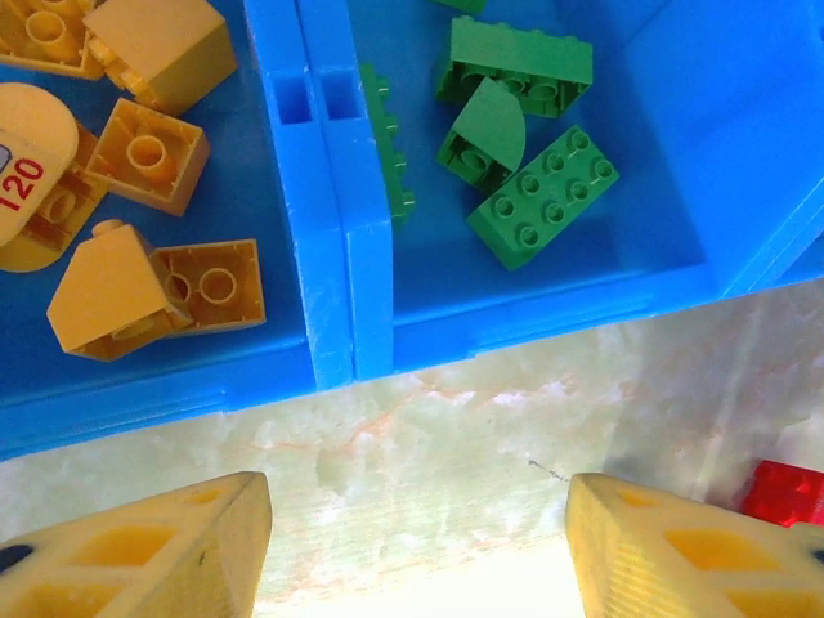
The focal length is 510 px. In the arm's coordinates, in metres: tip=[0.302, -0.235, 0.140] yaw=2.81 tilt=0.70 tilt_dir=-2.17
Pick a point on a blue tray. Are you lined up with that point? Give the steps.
Blue tray: at (292, 193)
Where the gripper would land, going straight down: (356, 423)
Gap right in the picture ≈ -0.026 m
Gap up in the picture ≈ 0.057 m
Picture right, in the arm's axes = (cos(yaw), sin(yaw)) = (cos(2.81), sin(2.81)) = (-0.946, 0.326)
Picture up, in the arm's axes = (-sin(yaw), cos(yaw)) = (-0.326, -0.946)
Move = gap right * picture right + gap up * picture up = -0.026 * (-0.946, 0.326) + 0.057 * (-0.326, -0.946) = (0.006, -0.062) m
Goal = tip + move = (0.302, -0.235) + (0.006, -0.062) = (0.308, -0.297) m
Length of the move = sqrt(0.006^2 + (-0.062)^2) = 0.062 m
Lined up (within 0.02 m)? 0.062 >= 0.02, so no
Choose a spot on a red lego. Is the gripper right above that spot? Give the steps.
Red lego: at (786, 496)
Where the gripper would land, going straight down: (356, 423)
Gap right in the picture ≈ 0.194 m
Gap up in the picture ≈ -0.031 m
Picture right, in the arm's axes = (cos(yaw), sin(yaw)) = (cos(2.81), sin(2.81)) = (-0.946, 0.326)
Picture up, in the arm's axes = (-sin(yaw), cos(yaw)) = (-0.326, -0.946)
Move = gap right * picture right + gap up * picture up = 0.194 * (-0.946, 0.326) + (-0.031) * (-0.326, -0.946) = (-0.173, 0.093) m
Goal = tip + move = (0.302, -0.235) + (-0.173, 0.093) = (0.129, -0.142) m
Length of the move = sqrt((-0.173)^2 + 0.093^2) = 0.196 m
Lined up (within 0.02 m)? 0.196 >= 0.02, so no
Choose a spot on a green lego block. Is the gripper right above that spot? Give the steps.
Green lego block: at (571, 174)
Where the gripper would land, going straight down: (356, 423)
Gap right in the picture ≈ 0.088 m
Gap up in the picture ≈ 0.110 m
Picture right, in the arm's axes = (cos(yaw), sin(yaw)) = (cos(2.81), sin(2.81)) = (-0.946, 0.326)
Picture up, in the arm's axes = (-sin(yaw), cos(yaw)) = (-0.326, -0.946)
Move = gap right * picture right + gap up * picture up = 0.088 * (-0.946, 0.326) + 0.110 * (-0.326, -0.946) = (-0.119, -0.075) m
Goal = tip + move = (0.302, -0.235) + (-0.119, -0.075) = (0.183, -0.310) m
Length of the move = sqrt((-0.119)^2 + (-0.075)^2) = 0.141 m
Lined up (within 0.02 m)? 0.141 >= 0.02, so no
